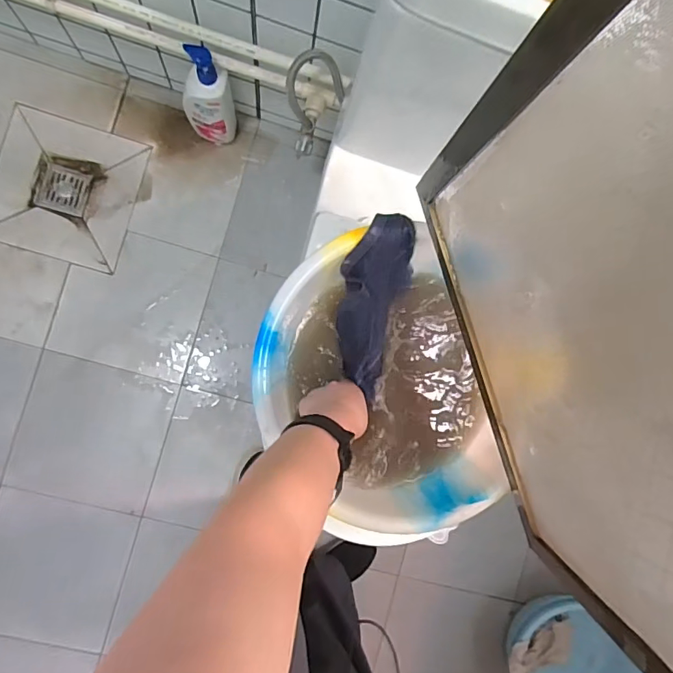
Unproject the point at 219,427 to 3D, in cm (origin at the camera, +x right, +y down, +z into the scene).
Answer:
(-26.2, 20.4, 106.5)

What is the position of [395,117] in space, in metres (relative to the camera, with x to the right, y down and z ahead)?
(0.088, -0.327, 0.711)

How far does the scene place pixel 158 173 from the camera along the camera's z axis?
1054mm

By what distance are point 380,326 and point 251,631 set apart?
0.423 metres

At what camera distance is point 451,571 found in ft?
3.661

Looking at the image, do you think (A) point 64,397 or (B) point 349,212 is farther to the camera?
(A) point 64,397

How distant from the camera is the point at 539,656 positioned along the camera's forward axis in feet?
3.533

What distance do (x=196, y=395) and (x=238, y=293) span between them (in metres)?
0.246

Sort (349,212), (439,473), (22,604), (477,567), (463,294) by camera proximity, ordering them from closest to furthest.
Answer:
(463,294)
(439,473)
(349,212)
(22,604)
(477,567)

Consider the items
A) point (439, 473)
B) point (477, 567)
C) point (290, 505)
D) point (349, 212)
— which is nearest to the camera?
point (290, 505)

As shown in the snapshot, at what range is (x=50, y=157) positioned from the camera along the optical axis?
1.026 m

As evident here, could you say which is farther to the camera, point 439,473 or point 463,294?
point 439,473

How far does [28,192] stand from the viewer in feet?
3.344

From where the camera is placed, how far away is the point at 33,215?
3.320 ft

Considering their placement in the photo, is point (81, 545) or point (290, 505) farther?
point (81, 545)

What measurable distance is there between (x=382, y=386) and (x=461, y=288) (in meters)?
0.158

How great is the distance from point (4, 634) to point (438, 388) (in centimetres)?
100.9

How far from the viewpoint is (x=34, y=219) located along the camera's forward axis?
101.1 cm

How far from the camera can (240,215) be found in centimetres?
109.4

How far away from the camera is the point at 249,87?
1.031 metres

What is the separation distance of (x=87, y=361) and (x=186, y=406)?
0.746 ft

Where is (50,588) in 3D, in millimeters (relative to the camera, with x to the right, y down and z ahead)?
(-581, 513, 970)

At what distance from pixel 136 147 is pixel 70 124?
141 mm
